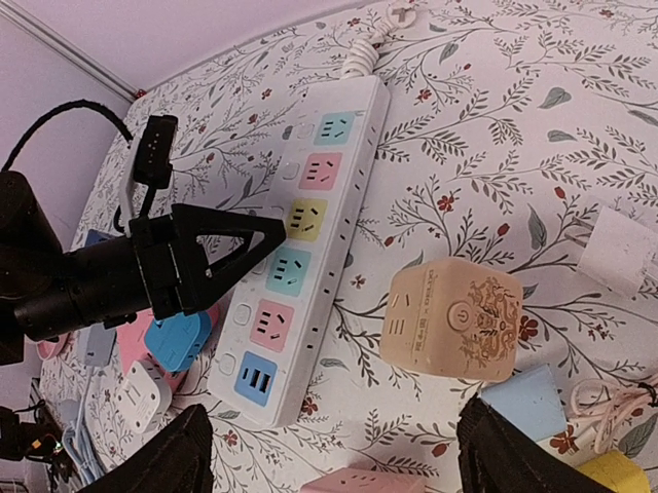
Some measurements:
(1) What distance separates the point at 396,439 from the camera?
A. 33.3 centimeters
B. 20.6 centimeters
Solution: B. 20.6 centimeters
(2) What distance separates the point at 481,268 from the camera?
A. 27.6 centimeters
B. 9.2 centimeters
C. 15.9 centimeters
Solution: C. 15.9 centimeters
(3) What distance separates the point at 172,47 from the camera?
A. 40.2 centimeters
B. 56.8 centimeters
Solution: B. 56.8 centimeters
